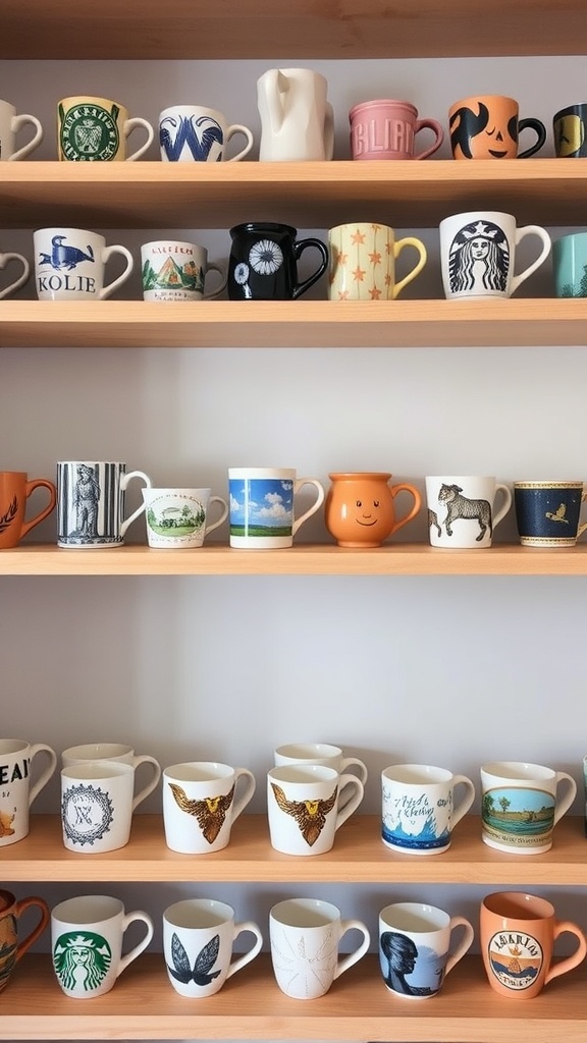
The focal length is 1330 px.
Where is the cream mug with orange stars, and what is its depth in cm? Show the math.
Location: (369, 262)
Endpoints: (329, 266), (426, 256)
Size in the image = sqrt((426 - 329)^2 + (266 - 256)^2) = 98 px
Physical size ≈ 11.4 cm
Distance = focal length * physical size / size in the image = 1330 * 11.4 / 98 = 154.7 cm
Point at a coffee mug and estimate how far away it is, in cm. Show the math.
Location: (486, 255)
Endpoints: (441, 265), (549, 236)
Size in the image = sqrt((549 - 441)^2 + (265 - 236)^2) = 112 px
Physical size ≈ 12.9 cm
Distance = focal length * physical size / size in the image = 1330 * 12.9 / 112 = 153.2 cm
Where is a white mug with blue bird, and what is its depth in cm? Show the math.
Location: (75, 265)
Endpoints: (35, 259), (130, 272)
Size in the image = sqrt((130 - 35)^2 + (272 - 259)^2) = 96 px
Physical size ≈ 11.5 cm
Distance = focal length * physical size / size in the image = 1330 * 11.5 / 96 = 159.3 cm
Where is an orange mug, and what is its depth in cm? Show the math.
Location: (523, 943)
Endpoints: (502, 891), (541, 988)
Size in the image = sqrt((541 - 502)^2 + (988 - 891)^2) = 105 px
Physical size ≈ 12.6 cm
Distance = focal length * physical size / size in the image = 1330 * 12.6 / 105 = 159.6 cm
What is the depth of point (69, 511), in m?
1.566
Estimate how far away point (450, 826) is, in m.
1.615
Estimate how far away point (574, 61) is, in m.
1.697
